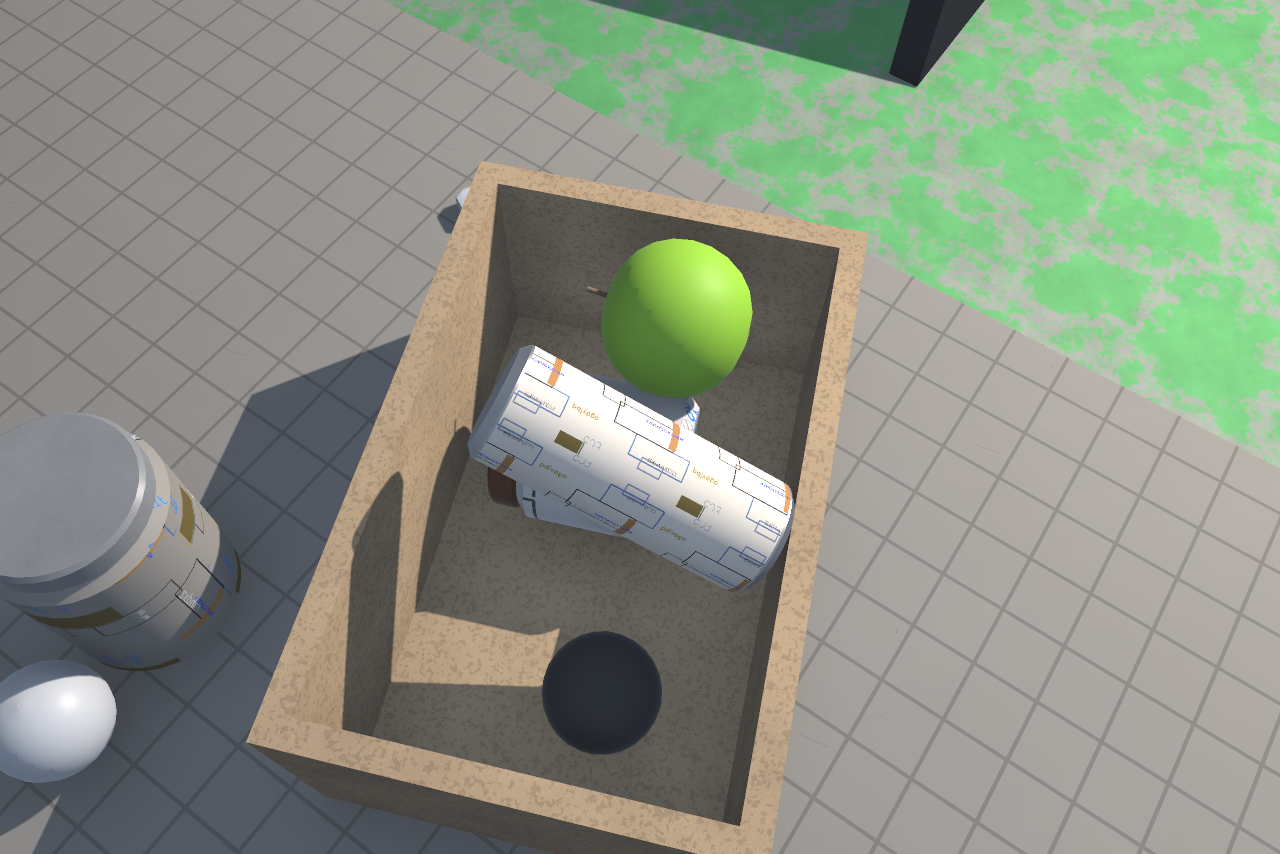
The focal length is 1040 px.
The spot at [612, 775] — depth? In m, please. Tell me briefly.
In camera coordinates, the spot at [612, 775] has a depth of 0.502 m.
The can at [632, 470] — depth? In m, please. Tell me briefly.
In camera coordinates, the can at [632, 470] has a depth of 0.416 m.
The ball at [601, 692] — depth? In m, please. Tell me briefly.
In camera coordinates, the ball at [601, 692] has a depth of 0.466 m.
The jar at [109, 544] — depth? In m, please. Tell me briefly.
In camera coordinates, the jar at [109, 544] has a depth of 0.428 m.
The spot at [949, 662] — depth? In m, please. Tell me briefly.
In camera coordinates, the spot at [949, 662] has a depth of 0.534 m.
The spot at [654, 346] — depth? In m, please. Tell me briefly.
In camera coordinates, the spot at [654, 346] has a depth of 0.477 m.
